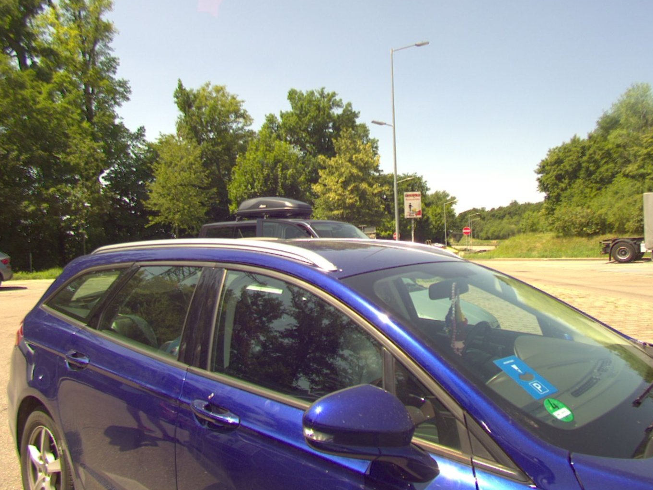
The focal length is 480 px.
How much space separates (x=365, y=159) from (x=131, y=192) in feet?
68.1

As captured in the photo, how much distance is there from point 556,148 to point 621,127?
6.11 m

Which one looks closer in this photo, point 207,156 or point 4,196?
point 4,196

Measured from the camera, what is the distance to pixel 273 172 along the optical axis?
34902mm

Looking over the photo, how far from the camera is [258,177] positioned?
34.4m

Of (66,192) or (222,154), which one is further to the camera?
(222,154)

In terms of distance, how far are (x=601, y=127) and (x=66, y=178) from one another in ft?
160

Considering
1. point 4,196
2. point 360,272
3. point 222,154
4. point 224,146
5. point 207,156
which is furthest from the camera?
point 222,154

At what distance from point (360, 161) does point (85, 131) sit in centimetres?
1924

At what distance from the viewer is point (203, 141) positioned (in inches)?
1797

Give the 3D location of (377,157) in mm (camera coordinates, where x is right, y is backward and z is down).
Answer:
(2565, -24230, -4294)

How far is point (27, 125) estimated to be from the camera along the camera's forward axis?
84.8ft

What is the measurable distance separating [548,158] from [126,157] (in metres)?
40.3

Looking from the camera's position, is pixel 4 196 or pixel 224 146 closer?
pixel 4 196

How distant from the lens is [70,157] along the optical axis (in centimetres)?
2813

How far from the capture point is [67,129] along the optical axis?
31612 mm

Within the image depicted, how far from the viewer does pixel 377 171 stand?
2437 centimetres

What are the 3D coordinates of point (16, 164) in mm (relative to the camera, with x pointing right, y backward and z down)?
(-15983, -24446, -4040)

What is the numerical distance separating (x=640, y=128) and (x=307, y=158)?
4027 centimetres

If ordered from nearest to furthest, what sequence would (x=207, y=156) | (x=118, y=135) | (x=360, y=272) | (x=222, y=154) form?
(x=360, y=272)
(x=118, y=135)
(x=207, y=156)
(x=222, y=154)

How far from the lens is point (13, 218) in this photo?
2745cm

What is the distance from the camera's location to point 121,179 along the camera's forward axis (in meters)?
38.0

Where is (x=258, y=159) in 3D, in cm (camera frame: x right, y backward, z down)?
(-498, -3497, -606)
